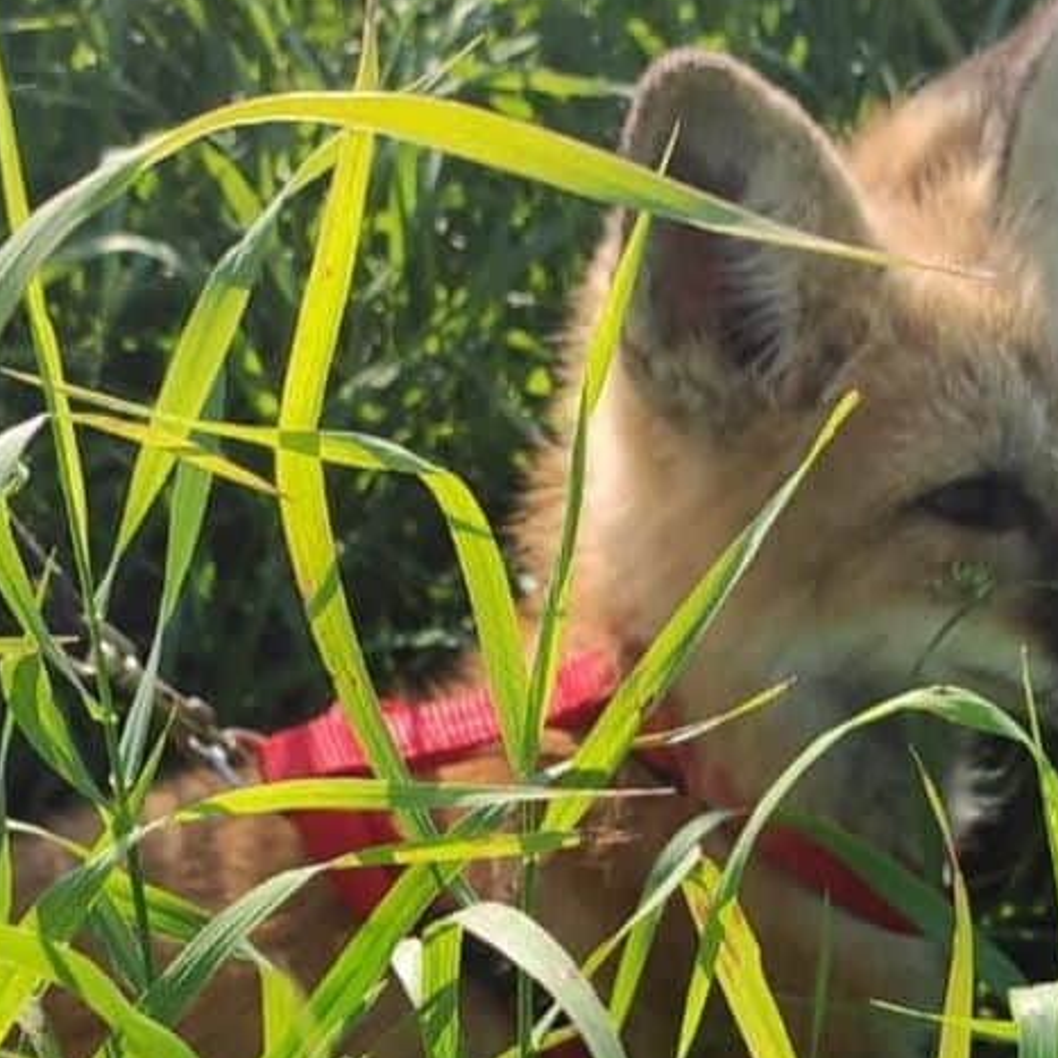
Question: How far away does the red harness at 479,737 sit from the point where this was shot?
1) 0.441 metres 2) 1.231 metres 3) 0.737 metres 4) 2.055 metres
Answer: 3) 0.737 metres

